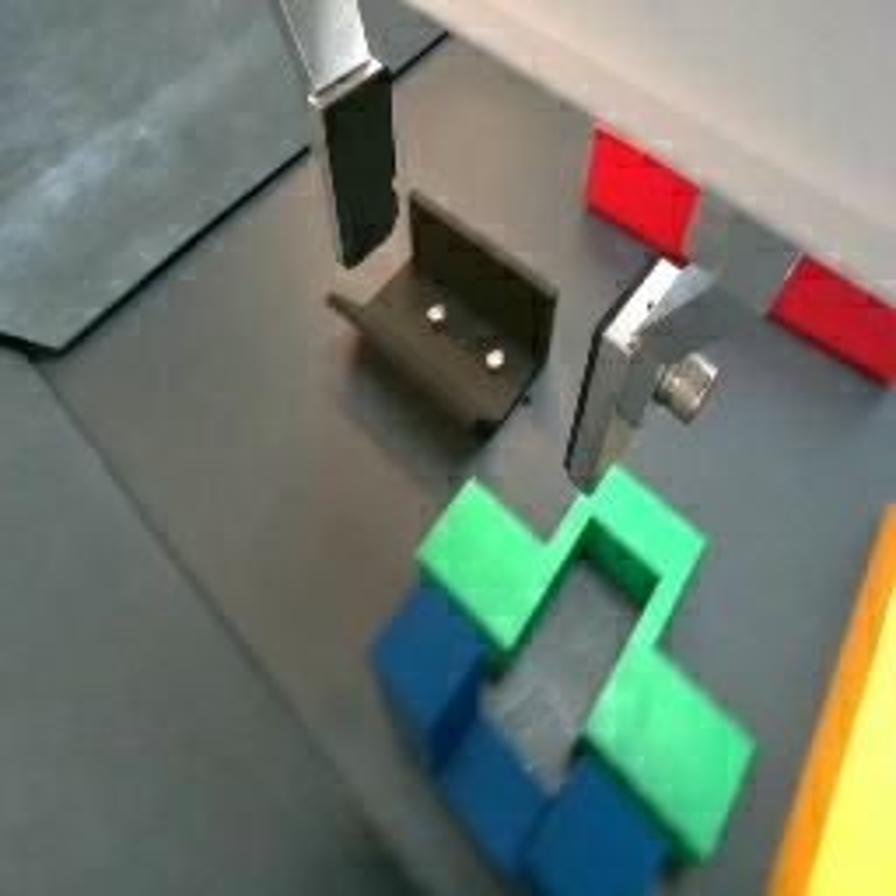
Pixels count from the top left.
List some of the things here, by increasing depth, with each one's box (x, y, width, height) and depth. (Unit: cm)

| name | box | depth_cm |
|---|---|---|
| blue plastic block | [525, 756, 143, 140] | 16.1 |
| blue plastic block | [371, 581, 112, 193] | 18.6 |
| yellow block | [770, 504, 126, 392] | 21.6 |
| blue plastic block | [438, 718, 112, 168] | 22.9 |
| green plastic block | [584, 644, 172, 217] | 23.9 |
| black metal bracket | [329, 189, 227, 249] | 37.7 |
| red block | [584, 126, 312, 256] | 39.9 |

